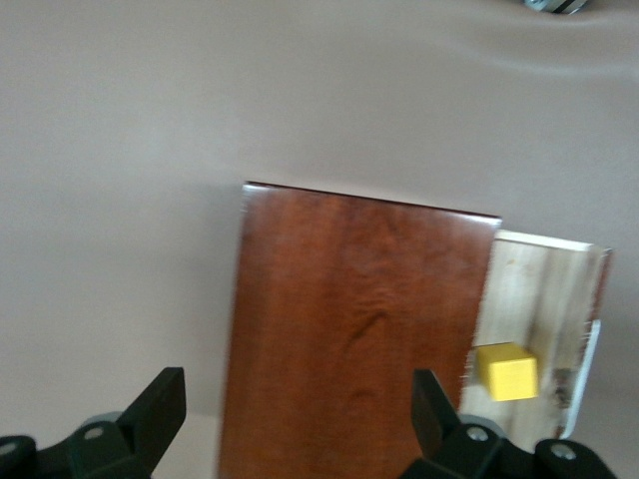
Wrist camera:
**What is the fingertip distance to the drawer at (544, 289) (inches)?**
Looks like 16.7 inches.

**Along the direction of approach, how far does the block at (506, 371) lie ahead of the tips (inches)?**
About 11.0 inches, forward only.

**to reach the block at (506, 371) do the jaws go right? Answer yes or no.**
yes

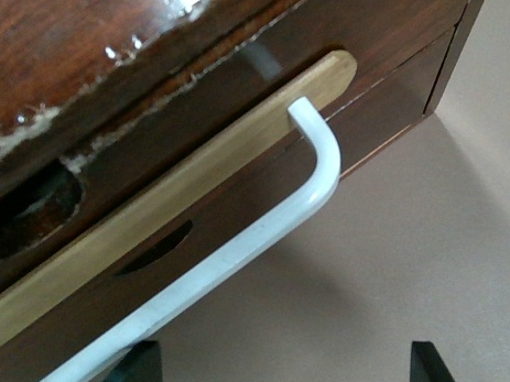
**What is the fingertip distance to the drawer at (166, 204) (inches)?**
Looks like 3.0 inches.

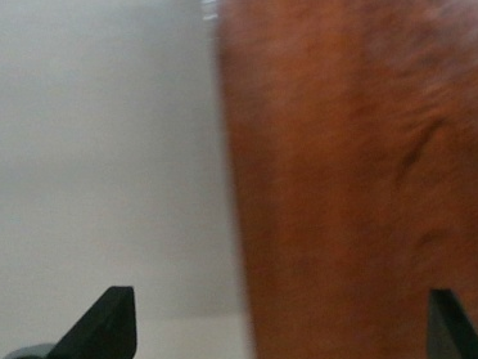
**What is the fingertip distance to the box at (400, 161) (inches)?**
Looks like 8.7 inches.

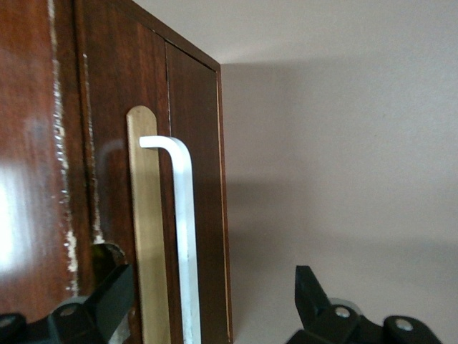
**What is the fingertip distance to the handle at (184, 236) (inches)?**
Looks like 1.3 inches.

